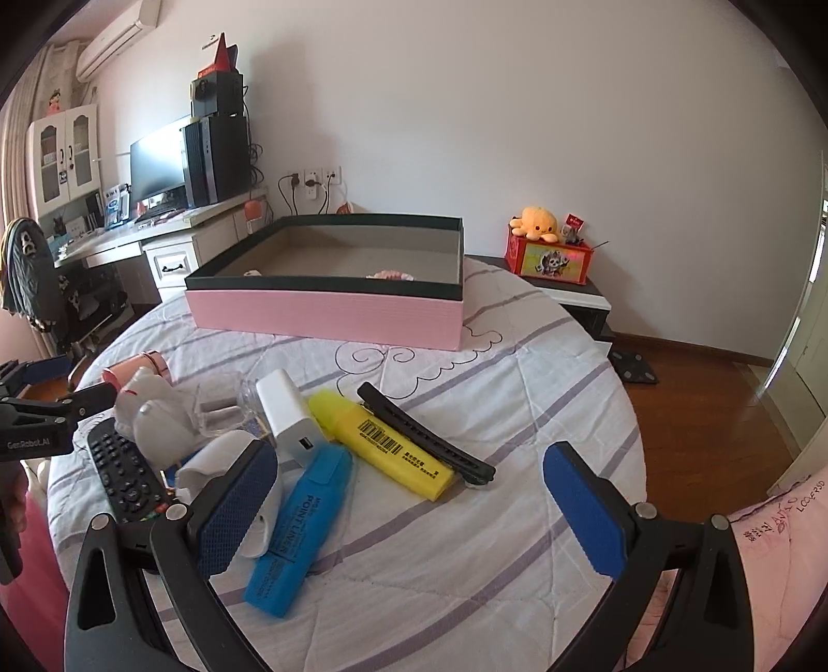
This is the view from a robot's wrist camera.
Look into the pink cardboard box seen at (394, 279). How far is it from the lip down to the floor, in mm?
51 mm

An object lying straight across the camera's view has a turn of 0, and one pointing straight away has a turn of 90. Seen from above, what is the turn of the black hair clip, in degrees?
39°

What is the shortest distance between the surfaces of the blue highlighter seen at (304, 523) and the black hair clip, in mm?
28 mm

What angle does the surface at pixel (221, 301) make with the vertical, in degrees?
2°

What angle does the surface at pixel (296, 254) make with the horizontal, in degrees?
3°

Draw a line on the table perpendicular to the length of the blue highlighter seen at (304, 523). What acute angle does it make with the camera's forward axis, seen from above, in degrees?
74°

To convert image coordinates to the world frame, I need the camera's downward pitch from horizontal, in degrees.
34°

